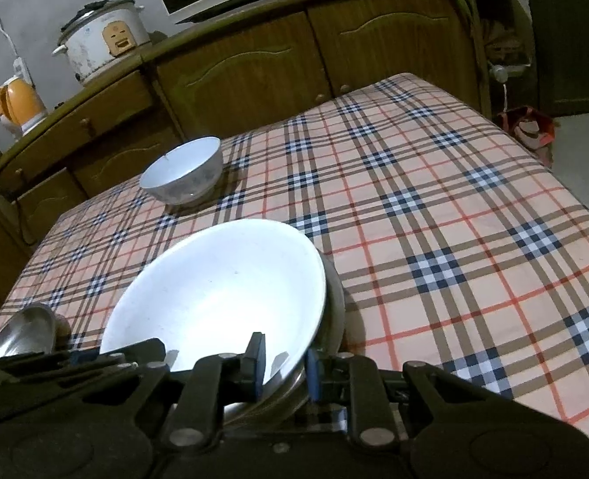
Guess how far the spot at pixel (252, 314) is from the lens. Roughly 19.3 centimeters
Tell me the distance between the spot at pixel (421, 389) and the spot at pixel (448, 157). Roughly 33.4 centimeters
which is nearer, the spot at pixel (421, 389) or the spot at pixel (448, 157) The spot at pixel (421, 389)
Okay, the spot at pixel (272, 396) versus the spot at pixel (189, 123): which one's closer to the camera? The spot at pixel (272, 396)
